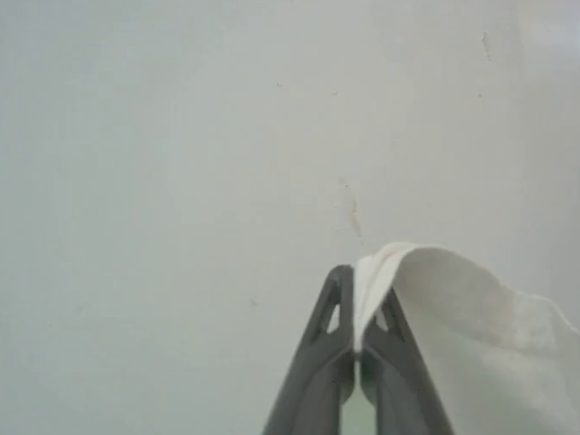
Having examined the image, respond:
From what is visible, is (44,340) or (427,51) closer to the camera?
(44,340)

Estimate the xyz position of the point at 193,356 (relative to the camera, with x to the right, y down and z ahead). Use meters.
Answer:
(-0.111, 0.164, 0.522)

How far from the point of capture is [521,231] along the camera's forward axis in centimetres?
64.4

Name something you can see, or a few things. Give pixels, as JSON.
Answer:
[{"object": "sleeve", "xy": [509, 347]}]

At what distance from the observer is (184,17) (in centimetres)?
58.1

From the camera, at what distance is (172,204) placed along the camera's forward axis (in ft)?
1.787

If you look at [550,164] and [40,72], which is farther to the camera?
[550,164]

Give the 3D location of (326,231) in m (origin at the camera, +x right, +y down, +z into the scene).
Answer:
(0.050, 0.019, 0.579)

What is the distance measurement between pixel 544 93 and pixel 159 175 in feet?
2.145

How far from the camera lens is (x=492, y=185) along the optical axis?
0.644 m

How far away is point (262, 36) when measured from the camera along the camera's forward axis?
1.967 ft

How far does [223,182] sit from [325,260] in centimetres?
16.6

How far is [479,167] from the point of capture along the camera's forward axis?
2.112 feet

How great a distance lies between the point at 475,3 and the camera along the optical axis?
68.8 cm

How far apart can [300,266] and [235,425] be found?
8.03 inches

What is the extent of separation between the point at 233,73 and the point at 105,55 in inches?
5.91

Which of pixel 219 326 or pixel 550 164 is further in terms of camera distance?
pixel 550 164

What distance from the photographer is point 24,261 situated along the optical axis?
505 millimetres
